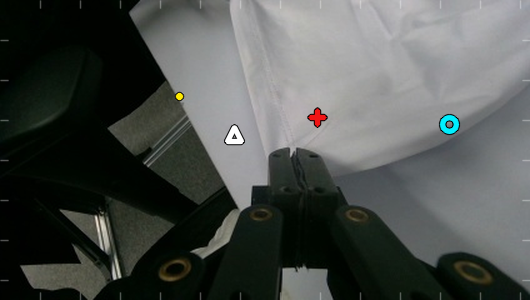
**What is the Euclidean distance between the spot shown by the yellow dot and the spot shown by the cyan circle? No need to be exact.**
19 centimeters

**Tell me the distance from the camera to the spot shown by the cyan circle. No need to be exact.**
10 centimeters

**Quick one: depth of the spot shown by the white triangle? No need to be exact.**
18 centimeters

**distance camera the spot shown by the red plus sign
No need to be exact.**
14 centimeters

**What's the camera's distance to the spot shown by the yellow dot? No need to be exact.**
23 centimeters

